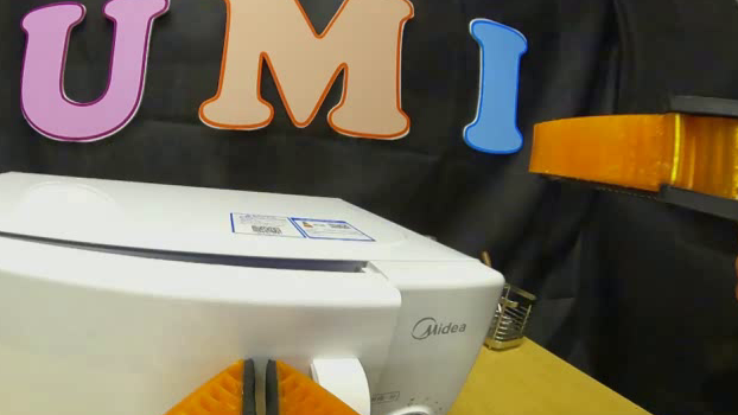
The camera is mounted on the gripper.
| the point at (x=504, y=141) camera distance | 0.705 meters |
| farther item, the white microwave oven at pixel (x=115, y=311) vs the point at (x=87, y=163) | The point at (x=87, y=163) |
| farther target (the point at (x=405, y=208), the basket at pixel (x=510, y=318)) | The point at (x=405, y=208) |
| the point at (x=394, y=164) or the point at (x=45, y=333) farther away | The point at (x=394, y=164) |
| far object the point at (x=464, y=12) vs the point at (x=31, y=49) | The point at (x=464, y=12) |
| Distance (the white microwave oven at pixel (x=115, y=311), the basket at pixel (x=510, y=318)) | 0.591 meters |
